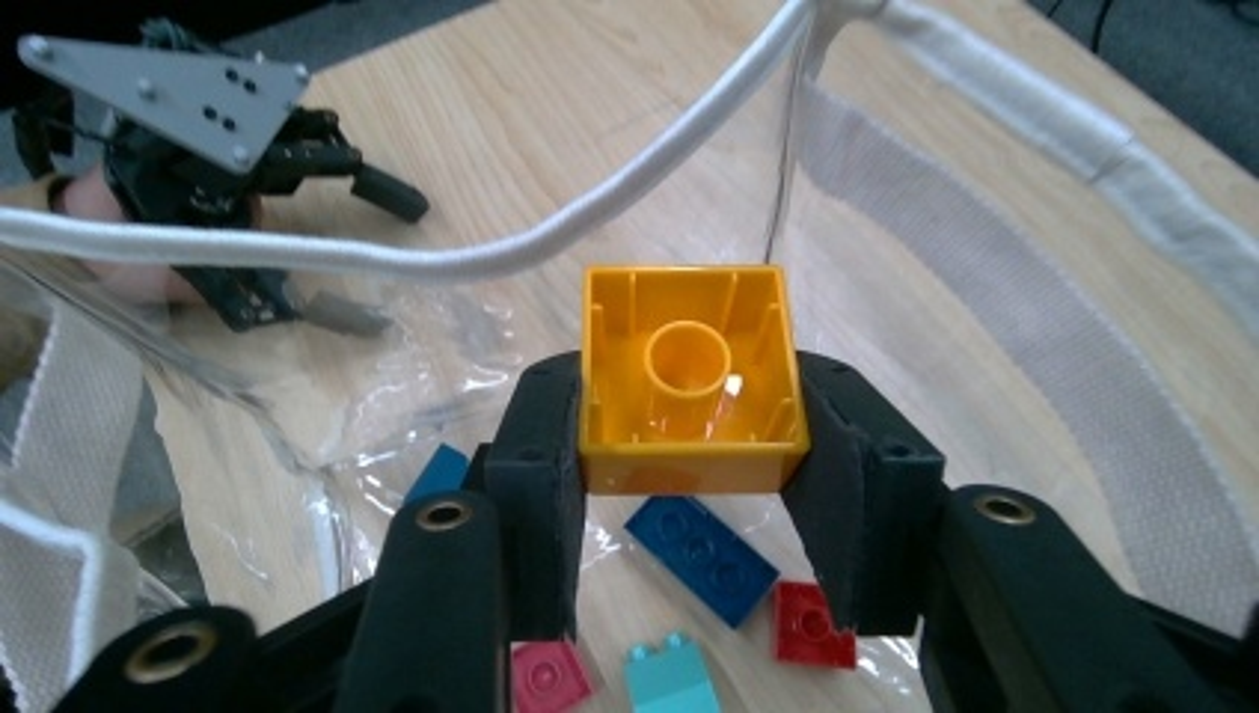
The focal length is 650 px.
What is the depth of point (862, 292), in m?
0.35
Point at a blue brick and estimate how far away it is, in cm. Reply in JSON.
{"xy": [678, 530], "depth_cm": 28.3}
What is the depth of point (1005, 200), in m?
0.37
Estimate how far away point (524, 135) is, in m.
0.41
